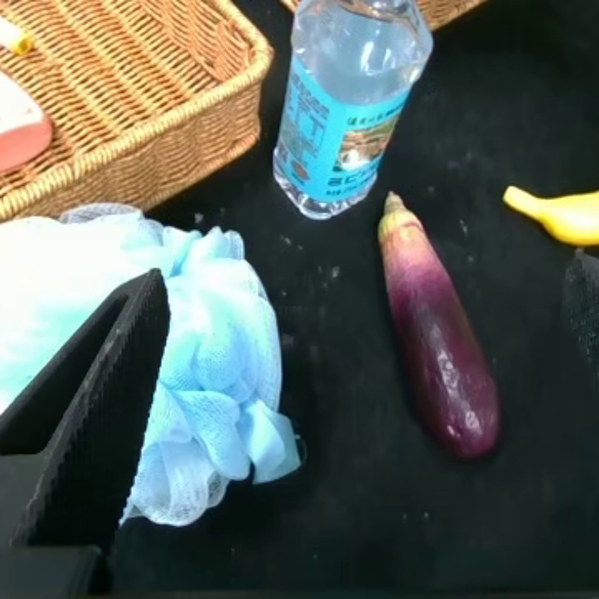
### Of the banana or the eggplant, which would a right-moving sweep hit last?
The banana

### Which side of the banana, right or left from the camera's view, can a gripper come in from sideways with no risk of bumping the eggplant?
Right

